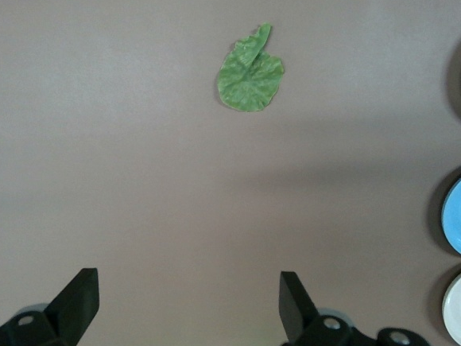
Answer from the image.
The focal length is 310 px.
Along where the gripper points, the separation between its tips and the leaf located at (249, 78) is 0.382 metres.
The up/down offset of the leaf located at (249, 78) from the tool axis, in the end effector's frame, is 0.186 metres up.
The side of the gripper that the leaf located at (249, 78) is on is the right.
